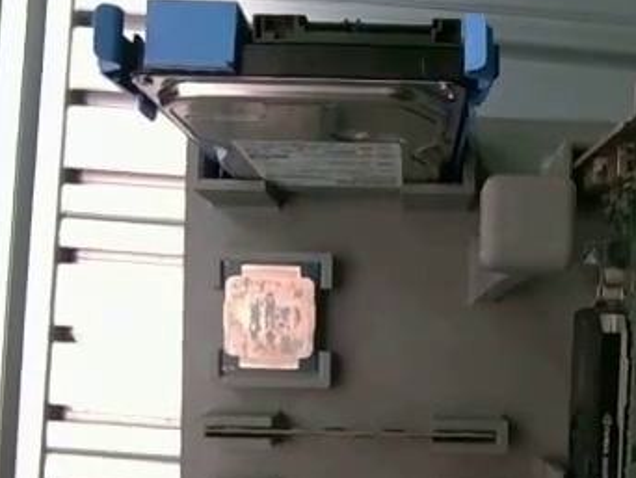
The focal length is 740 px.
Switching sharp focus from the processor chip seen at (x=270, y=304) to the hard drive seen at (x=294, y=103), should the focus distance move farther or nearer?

nearer

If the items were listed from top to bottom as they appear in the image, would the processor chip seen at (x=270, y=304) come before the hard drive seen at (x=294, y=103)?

no

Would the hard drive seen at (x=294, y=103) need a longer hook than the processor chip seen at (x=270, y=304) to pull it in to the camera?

no

